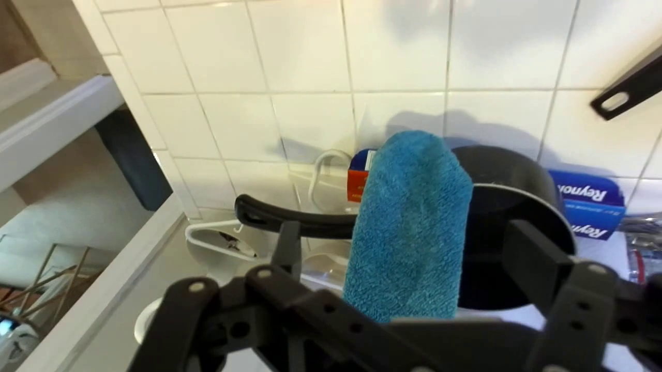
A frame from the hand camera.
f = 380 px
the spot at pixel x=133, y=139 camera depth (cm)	222
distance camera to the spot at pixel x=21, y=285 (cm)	368
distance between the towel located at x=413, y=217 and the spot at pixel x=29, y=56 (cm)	258
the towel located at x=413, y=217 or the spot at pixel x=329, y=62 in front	towel located at x=413, y=217
